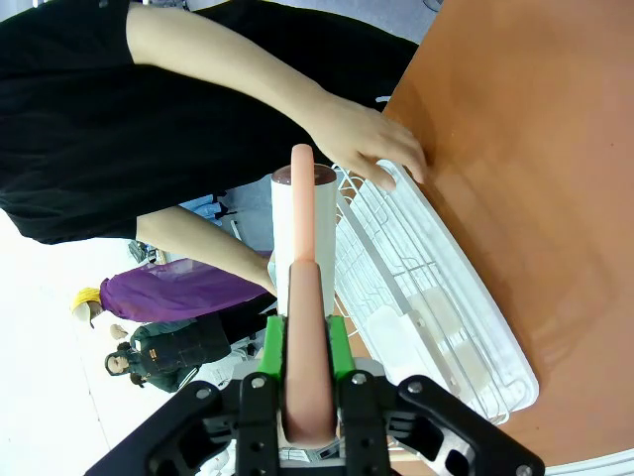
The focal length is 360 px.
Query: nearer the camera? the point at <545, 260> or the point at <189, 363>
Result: The point at <545, 260>
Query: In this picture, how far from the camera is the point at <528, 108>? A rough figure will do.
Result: 1 ft
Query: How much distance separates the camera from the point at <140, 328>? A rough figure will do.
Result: 9 ft
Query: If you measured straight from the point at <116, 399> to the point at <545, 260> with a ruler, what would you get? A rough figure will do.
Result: 15 ft
